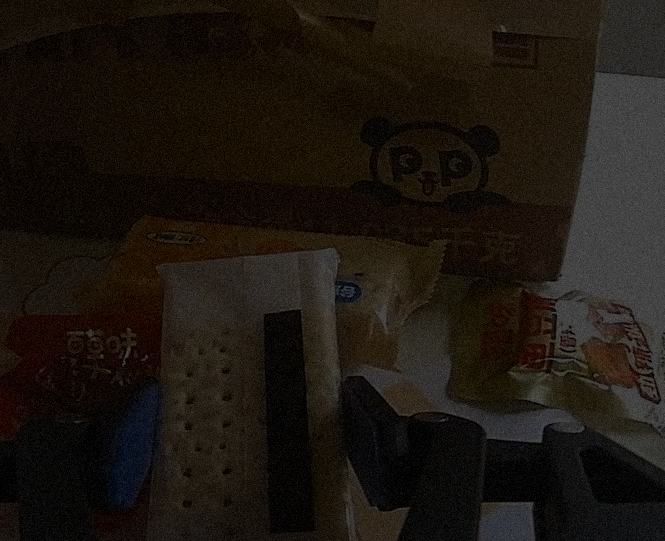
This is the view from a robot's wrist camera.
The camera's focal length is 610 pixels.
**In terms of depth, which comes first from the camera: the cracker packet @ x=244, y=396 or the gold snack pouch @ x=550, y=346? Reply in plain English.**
I'd say the cracker packet.

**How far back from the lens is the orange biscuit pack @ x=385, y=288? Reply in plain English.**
19.5 cm.

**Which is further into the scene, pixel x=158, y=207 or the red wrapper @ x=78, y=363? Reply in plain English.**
Pixel x=158, y=207 is more distant.

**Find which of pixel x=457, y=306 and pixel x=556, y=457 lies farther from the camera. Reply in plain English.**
Pixel x=457, y=306 is more distant.

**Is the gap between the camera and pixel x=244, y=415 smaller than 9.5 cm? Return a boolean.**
False

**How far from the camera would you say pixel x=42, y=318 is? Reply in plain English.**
It's about 19.7 cm away.

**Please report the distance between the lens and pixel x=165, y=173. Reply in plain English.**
About 23.3 cm.

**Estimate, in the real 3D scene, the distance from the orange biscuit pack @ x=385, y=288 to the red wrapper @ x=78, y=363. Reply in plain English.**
It's about 10.1 cm.

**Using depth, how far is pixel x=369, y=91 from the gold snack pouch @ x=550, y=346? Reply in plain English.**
roughly 10.2 cm

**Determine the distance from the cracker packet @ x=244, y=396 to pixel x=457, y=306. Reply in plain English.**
Close to 11.3 cm.

